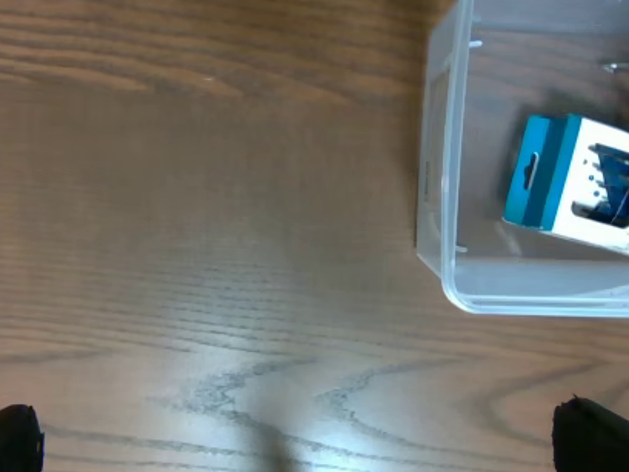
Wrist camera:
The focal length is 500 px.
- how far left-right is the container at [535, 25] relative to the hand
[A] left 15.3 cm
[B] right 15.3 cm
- B
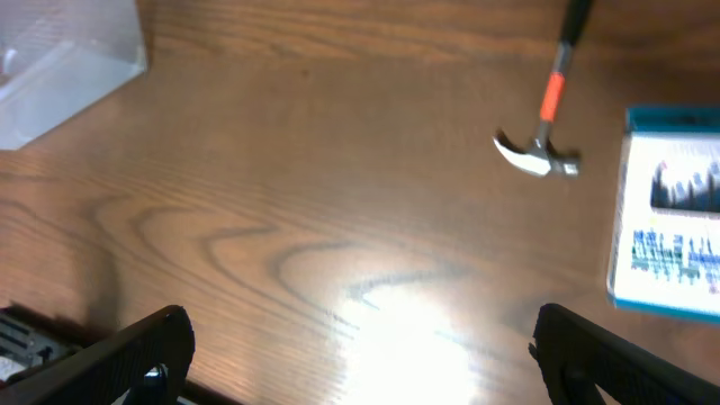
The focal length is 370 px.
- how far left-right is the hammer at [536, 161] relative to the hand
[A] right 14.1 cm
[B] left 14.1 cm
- A
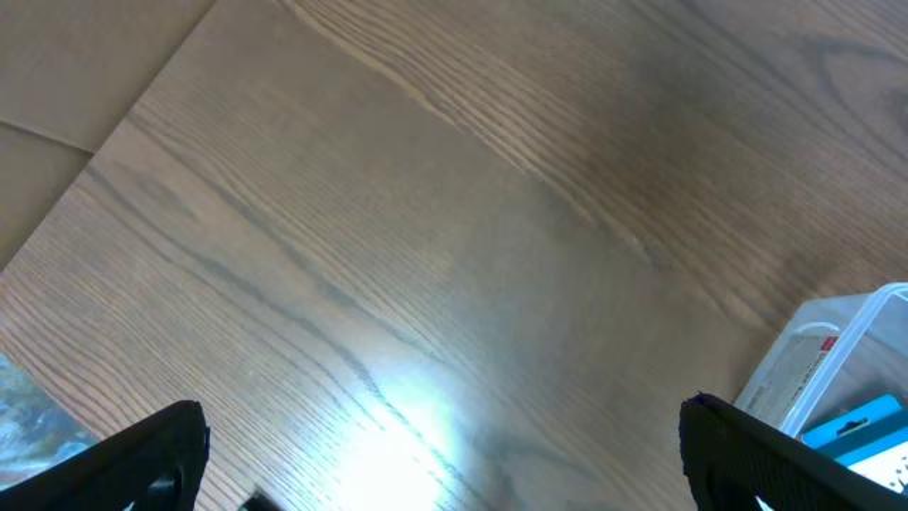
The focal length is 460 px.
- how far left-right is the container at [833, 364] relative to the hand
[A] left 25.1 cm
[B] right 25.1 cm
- B
